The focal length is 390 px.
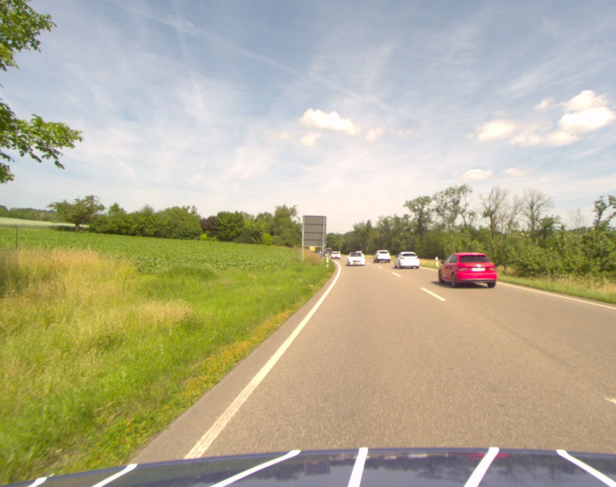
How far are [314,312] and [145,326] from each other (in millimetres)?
4212

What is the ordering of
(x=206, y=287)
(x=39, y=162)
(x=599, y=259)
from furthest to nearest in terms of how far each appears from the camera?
1. (x=599, y=259)
2. (x=206, y=287)
3. (x=39, y=162)

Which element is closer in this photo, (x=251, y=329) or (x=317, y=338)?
(x=317, y=338)

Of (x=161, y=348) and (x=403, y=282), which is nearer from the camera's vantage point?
(x=161, y=348)

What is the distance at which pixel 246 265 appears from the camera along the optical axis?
100 feet

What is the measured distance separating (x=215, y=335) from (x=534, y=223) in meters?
81.3

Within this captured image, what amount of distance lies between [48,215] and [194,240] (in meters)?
27.0

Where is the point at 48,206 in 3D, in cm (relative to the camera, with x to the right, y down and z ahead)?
(-4947, -708, 8457)

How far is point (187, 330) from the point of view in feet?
26.6

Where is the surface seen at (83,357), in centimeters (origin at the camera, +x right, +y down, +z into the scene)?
(-343, 180, 661)

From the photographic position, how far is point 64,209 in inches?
3334

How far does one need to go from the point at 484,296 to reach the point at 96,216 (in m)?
86.4

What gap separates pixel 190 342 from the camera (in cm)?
788

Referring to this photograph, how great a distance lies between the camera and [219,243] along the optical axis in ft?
252

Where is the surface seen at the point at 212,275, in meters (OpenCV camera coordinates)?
(-4.50, 1.60, 19.92)

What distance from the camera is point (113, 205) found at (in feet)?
280

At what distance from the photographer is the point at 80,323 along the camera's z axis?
8.47 m

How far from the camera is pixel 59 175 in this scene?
27.5 feet

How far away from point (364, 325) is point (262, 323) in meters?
2.52

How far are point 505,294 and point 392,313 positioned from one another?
5561 mm

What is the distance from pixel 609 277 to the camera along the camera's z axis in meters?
19.4

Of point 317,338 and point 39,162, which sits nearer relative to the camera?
point 317,338

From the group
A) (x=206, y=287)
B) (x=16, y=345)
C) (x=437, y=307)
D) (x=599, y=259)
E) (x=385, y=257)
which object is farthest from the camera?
(x=385, y=257)
